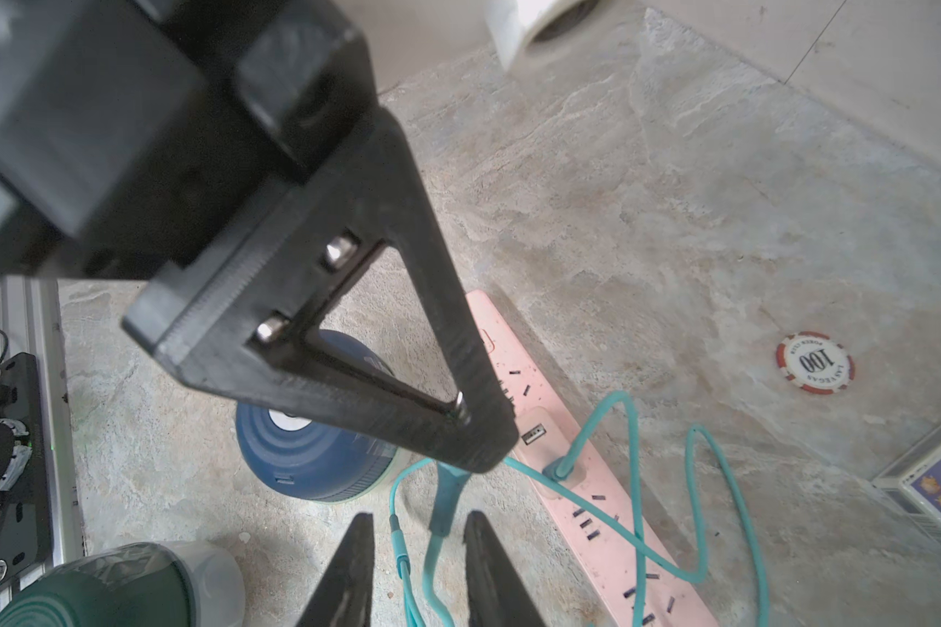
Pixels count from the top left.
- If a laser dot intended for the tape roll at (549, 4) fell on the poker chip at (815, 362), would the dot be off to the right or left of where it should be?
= right
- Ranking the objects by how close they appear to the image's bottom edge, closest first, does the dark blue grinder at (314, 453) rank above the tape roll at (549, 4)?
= yes
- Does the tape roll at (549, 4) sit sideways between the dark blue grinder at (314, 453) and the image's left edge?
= no
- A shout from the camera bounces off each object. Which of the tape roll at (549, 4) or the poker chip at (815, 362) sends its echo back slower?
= the poker chip
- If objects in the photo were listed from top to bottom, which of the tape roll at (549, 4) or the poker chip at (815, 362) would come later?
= the poker chip
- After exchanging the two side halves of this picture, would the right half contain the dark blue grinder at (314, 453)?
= yes
